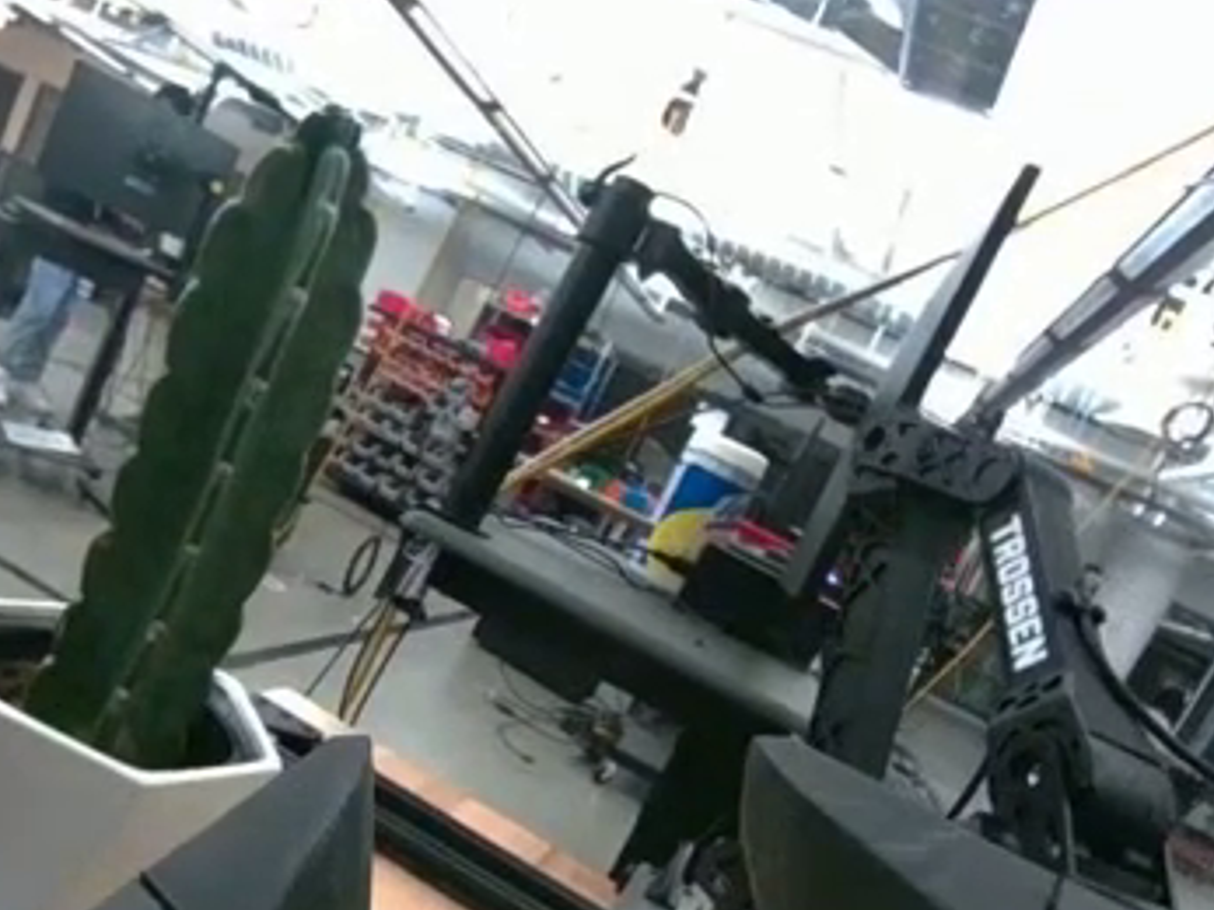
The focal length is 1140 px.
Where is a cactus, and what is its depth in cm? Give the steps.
Position in the image: (267, 313)
Endpoints: (149, 404), (303, 464)
Span in pixels = sqrt((303 - 149)**2 + (464 - 404)**2) = 165 px
Physical span ~ 5.7 cm
Distance from the camera = focal length * physical span / span in pixels = 1140 * 5.7 / 165 = 39.4 cm
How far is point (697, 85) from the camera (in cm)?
397.6
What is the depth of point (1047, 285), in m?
3.63
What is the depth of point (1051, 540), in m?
0.60
